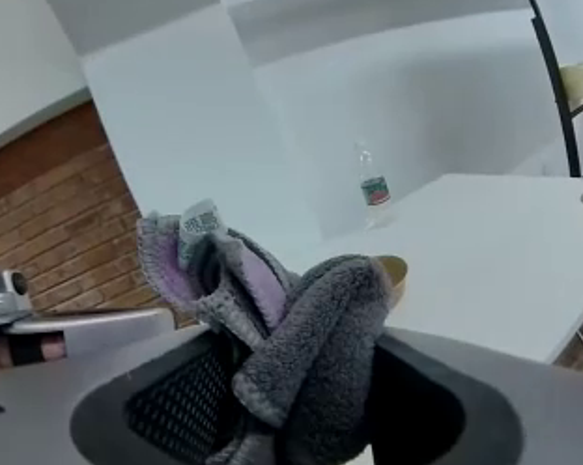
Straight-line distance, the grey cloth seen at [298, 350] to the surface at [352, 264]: 3.4cm.
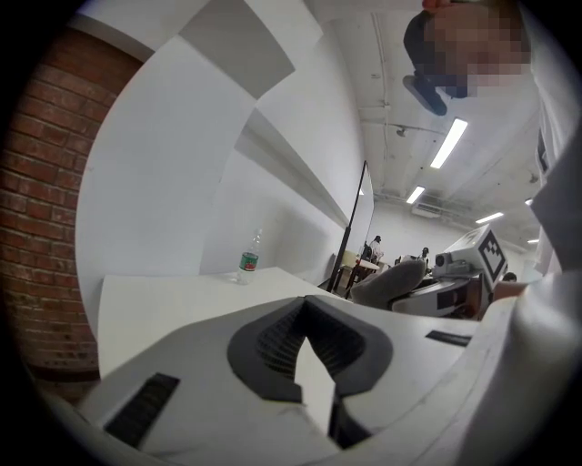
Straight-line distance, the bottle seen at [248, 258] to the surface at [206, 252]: 31.5cm.
